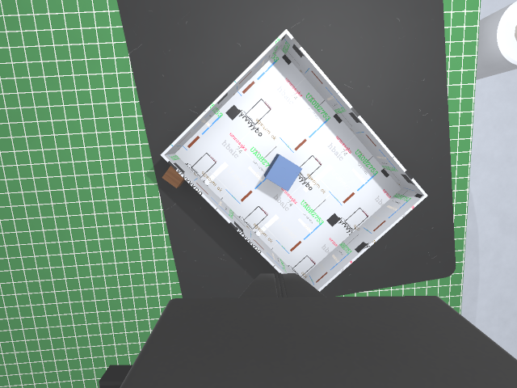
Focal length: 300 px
side shift to align with the bin at (311, 135): right: 0.073 m
left or right from the jaws to the cube at (173, 177): left
finger alignment to the block at (282, 172): right: 0.027 m, up: 0.027 m
pixel (393, 69) side-to-side offset from the fingertips: right: 0.191 m
gripper-frame up/down to pixel (362, 56): up: 0.190 m
the block at (282, 172) forward offset from the fingertips along the tool axis: 0.280 m
vertical error from the gripper's centerline to the bin at (311, 135), wrist view: up: 0.079 m
